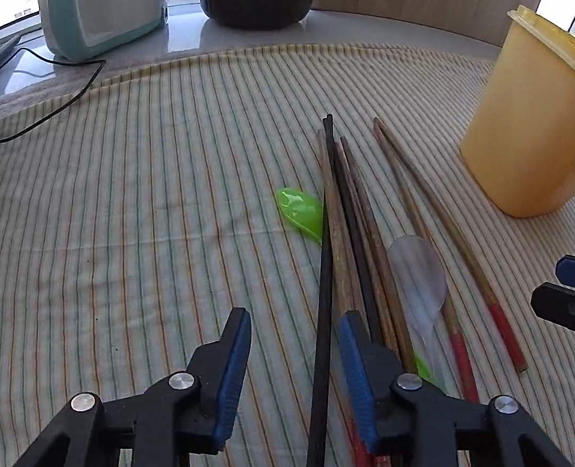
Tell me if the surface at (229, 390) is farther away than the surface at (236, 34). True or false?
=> False
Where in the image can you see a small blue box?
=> Not in this picture
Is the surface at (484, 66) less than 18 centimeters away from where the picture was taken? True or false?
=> False
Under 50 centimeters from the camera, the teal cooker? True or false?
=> True
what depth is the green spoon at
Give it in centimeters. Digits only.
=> 19.3
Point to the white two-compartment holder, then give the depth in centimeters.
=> Not in frame
